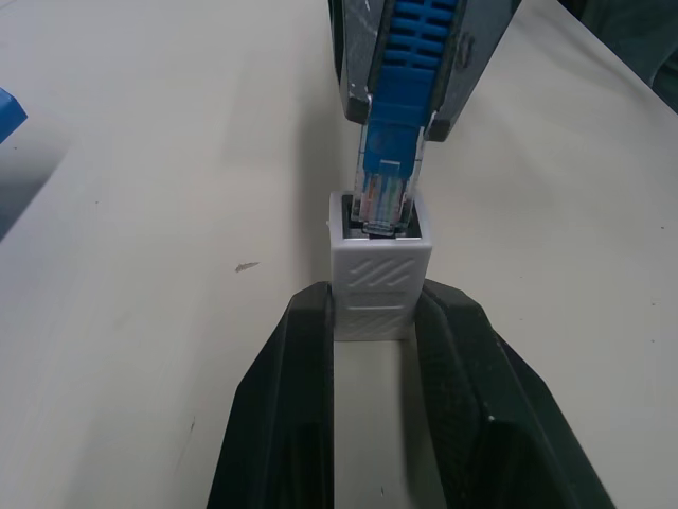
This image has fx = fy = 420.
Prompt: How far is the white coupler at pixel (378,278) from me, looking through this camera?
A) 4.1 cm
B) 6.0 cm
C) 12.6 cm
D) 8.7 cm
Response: D) 8.7 cm

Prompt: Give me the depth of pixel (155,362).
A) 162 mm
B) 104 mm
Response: B) 104 mm

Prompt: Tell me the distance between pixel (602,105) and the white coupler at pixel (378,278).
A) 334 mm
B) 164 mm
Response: B) 164 mm

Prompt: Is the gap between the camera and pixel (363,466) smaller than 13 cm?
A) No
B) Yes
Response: B) Yes

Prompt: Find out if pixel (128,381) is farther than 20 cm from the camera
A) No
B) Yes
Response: A) No

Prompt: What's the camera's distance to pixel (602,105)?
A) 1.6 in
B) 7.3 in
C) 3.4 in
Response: B) 7.3 in

